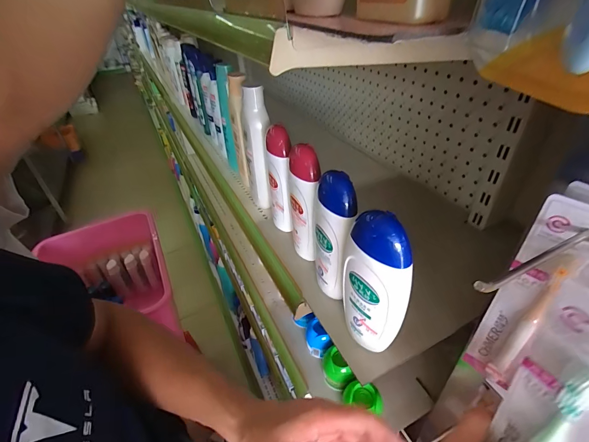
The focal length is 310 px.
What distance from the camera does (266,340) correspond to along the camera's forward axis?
0.973 metres

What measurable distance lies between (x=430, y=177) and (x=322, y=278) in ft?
1.135

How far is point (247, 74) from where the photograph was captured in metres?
0.537

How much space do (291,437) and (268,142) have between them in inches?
14.35

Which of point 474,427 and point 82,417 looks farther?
point 474,427

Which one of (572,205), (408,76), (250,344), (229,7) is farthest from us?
(250,344)

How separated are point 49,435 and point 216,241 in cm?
115.3

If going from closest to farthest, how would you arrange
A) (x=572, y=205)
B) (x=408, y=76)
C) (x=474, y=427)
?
(x=572, y=205) < (x=474, y=427) < (x=408, y=76)

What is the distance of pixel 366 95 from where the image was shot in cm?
70.0

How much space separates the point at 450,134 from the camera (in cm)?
53.7

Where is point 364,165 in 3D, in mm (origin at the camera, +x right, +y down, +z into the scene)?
(174, -138, 771)

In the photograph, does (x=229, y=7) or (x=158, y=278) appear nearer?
(x=229, y=7)

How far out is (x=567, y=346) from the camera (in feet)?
0.569

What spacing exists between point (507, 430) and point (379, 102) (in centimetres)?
60.2

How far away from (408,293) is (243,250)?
76.0 cm

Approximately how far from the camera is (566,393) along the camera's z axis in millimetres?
169

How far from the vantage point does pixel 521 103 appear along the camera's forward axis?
0.396 metres

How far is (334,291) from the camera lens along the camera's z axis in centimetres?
40.6

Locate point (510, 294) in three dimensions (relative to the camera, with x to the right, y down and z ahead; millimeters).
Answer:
(198, 68, 286)

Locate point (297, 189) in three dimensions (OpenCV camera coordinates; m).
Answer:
(0.005, -0.042, 0.410)

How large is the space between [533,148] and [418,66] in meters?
0.247

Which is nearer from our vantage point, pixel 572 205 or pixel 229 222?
pixel 572 205

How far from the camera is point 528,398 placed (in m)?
0.211
